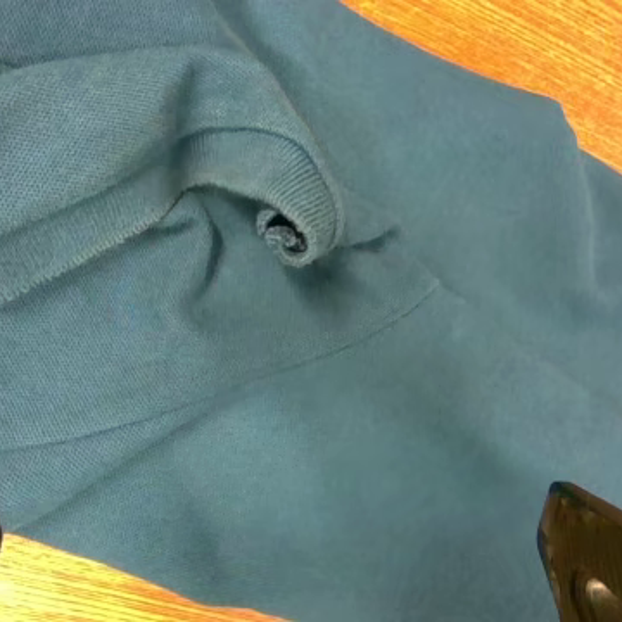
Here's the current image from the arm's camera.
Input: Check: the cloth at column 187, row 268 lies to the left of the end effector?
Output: Yes.
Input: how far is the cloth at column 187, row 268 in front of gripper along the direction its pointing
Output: 12.0 cm from the fingertips.
